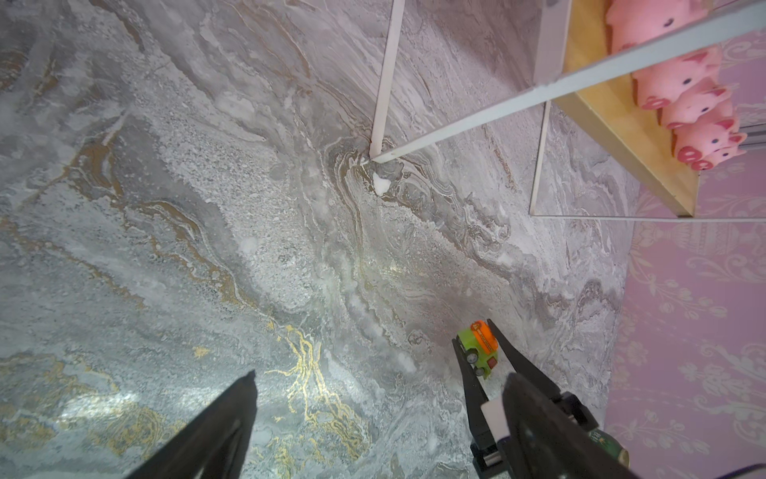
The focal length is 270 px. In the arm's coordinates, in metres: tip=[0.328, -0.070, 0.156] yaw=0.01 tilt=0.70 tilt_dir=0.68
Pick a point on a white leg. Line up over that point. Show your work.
White leg: pixel (684, 42)
Spot straight below the gripper: (281, 293)
Offset right in the picture ≈ 0.079 m
Offset up in the picture ≈ 0.108 m
Picture right, in the arm's axes = (cos(yaw), sin(yaw)) = (cos(0.01), sin(0.01)) = (1.000, 0.010)
Picture up, in the arm's axes = (-sin(yaw), cos(yaw)) = (-0.010, 1.000)
Move = offset right * picture right + offset up * picture up = 0.079 * (1.000, 0.010) + 0.108 * (-0.010, 1.000) = (0.078, 0.109) m
New position = tip + move = (0.328, -0.070) + (0.078, 0.109) = (0.406, 0.039) m
Length of the move = sqrt(0.078^2 + 0.109^2) = 0.134 m
Lined up before moving (within 0.02 m)? 0.134 >= 0.02, so no
